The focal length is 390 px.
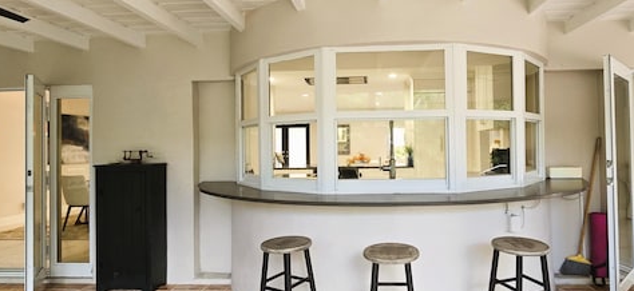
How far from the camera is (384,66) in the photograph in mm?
2954

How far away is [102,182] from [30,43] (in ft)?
5.31

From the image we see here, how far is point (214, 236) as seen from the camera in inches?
156

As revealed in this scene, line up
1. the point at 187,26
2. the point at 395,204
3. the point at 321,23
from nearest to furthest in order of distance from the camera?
the point at 395,204
the point at 321,23
the point at 187,26

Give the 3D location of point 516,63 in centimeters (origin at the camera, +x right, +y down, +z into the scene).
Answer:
(158, -65, 298)

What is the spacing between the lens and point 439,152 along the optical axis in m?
2.85

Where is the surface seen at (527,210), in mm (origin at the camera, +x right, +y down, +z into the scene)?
(1556, 479, 2776)

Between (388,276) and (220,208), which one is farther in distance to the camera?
(220,208)

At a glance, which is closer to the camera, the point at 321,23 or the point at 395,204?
the point at 395,204

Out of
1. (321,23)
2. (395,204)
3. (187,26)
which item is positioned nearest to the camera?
(395,204)

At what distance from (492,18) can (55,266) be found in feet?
15.0

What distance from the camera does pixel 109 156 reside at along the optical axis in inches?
156

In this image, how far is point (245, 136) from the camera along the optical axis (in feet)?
12.1

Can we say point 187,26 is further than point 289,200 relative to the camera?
Yes

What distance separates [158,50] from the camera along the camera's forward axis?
3.89 meters

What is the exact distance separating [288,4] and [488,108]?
174 cm

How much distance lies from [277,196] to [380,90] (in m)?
1.09

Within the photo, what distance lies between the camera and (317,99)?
297 cm

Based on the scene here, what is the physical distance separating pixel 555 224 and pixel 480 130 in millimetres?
1430

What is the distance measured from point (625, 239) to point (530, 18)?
2039 millimetres

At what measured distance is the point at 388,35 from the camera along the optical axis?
279 centimetres

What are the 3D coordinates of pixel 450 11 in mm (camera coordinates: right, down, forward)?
(961, -967, 2748)

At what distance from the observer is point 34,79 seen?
3.56m
